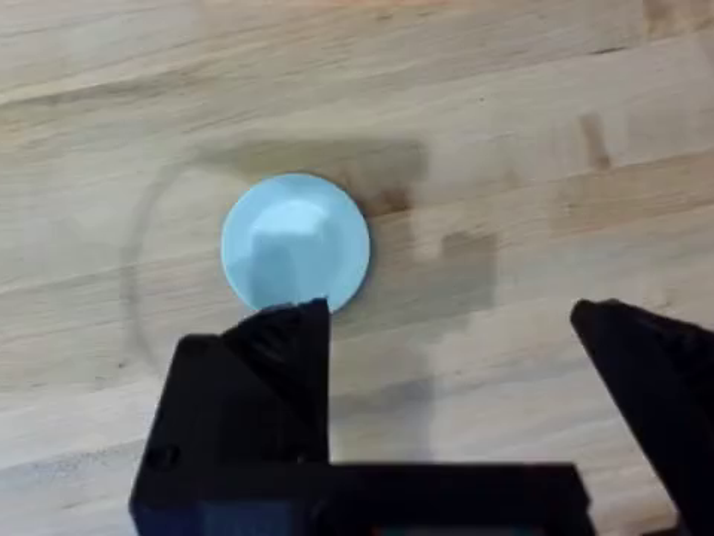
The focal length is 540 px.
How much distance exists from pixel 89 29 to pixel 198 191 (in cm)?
14.1

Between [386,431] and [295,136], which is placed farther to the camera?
[386,431]

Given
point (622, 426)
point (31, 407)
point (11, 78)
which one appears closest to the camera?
point (11, 78)

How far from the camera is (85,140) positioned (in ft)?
1.317

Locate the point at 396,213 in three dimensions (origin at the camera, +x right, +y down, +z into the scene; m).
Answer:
(0.031, -0.043, 0.432)

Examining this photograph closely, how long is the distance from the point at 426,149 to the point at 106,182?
248 mm

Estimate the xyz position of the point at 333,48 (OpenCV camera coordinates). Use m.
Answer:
(-0.018, -0.167, 0.414)

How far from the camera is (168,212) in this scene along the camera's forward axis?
41.3 cm

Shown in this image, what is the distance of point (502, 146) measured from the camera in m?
0.435

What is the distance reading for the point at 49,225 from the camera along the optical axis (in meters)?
0.405

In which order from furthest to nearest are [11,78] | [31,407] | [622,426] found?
[622,426] > [31,407] > [11,78]

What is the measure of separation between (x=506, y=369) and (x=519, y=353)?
0.017 m

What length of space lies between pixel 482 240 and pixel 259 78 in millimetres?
216

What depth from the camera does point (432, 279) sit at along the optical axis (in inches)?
17.34

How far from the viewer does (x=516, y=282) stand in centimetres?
44.8

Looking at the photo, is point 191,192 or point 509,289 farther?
point 509,289

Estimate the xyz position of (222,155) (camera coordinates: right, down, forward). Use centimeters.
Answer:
(-10.4, -8.7, 41.3)

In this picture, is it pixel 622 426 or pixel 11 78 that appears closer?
pixel 11 78

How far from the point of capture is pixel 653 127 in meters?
0.446

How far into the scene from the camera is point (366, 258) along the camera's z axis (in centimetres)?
42.4

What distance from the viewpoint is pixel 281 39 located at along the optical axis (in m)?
0.409

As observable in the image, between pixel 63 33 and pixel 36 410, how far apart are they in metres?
0.291

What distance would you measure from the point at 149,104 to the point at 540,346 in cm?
36.5
